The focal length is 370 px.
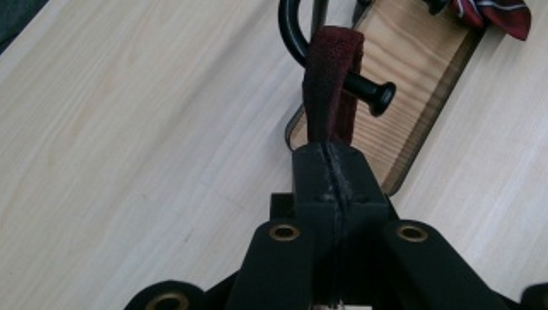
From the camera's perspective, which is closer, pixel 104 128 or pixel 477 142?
pixel 477 142

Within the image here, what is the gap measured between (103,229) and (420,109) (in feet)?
0.939

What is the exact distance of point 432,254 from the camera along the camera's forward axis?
66 millimetres

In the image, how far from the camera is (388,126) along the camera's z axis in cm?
30.7

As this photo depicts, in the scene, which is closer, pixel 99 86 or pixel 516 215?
pixel 516 215

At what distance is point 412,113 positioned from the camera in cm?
30.8

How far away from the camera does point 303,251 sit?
0.069m

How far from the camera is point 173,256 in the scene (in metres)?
0.308

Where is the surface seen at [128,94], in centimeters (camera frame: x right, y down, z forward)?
(-13.2, -5.5, 34.3)

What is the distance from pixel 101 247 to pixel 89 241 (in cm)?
1.2

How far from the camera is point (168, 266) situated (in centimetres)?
30.7

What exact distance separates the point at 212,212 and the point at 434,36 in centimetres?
24.7

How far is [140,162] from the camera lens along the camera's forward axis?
0.328 metres

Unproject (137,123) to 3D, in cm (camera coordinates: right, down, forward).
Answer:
(-12.1, -2.8, 33.6)

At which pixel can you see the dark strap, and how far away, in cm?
[332,84], 11.3 cm

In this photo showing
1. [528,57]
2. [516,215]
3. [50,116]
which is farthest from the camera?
[50,116]

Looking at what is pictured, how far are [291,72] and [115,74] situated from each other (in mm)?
163

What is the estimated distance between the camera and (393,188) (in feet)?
0.969
